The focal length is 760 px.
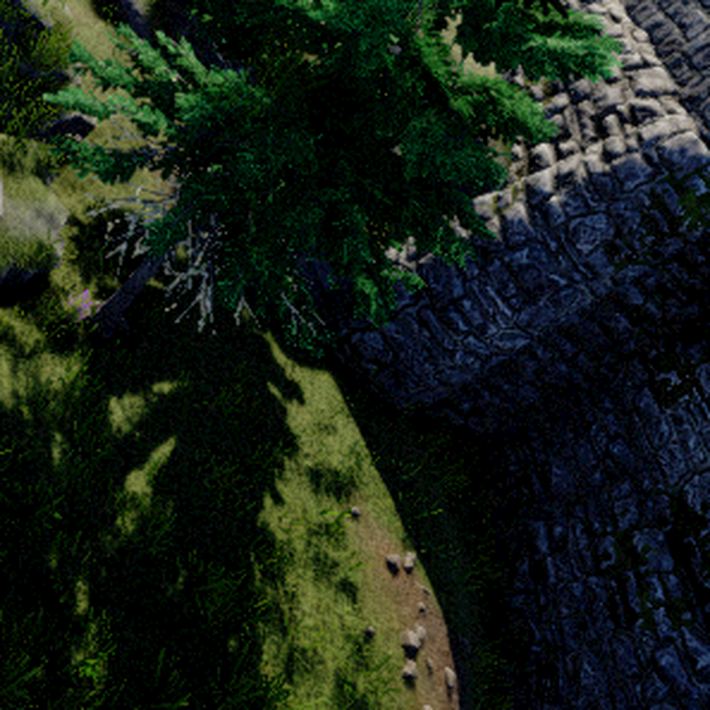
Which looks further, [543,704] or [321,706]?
[543,704]

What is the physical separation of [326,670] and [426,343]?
6.68 m

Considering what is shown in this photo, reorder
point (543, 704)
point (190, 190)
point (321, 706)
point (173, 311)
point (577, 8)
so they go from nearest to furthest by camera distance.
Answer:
point (190, 190) < point (321, 706) < point (173, 311) < point (543, 704) < point (577, 8)

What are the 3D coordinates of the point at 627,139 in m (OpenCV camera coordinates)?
(5.26, -4.31, 15.02)

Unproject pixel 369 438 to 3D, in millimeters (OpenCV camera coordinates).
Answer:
(187, 1493, 15460)

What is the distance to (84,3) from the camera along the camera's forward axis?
1873cm

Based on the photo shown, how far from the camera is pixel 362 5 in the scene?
667 centimetres

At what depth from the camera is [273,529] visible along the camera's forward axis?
12.4 metres

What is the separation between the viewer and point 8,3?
13.8m

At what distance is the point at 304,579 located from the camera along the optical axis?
12242 millimetres

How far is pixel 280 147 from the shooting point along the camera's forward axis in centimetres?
781

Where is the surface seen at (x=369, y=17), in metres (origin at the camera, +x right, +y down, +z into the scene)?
(0.12, -3.22, 6.88)

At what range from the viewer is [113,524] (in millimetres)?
10634

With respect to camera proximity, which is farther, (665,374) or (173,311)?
(665,374)

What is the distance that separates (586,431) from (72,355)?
11.5 meters

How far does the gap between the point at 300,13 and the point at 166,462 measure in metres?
6.54

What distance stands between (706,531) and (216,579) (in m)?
9.58

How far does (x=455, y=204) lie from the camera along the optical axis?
9700 millimetres

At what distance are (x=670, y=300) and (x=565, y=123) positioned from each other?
172 inches

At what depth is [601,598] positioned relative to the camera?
15978 mm

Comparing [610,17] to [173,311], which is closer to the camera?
[173,311]

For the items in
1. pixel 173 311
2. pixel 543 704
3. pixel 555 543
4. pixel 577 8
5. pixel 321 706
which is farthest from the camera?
pixel 577 8

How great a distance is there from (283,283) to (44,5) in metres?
8.44
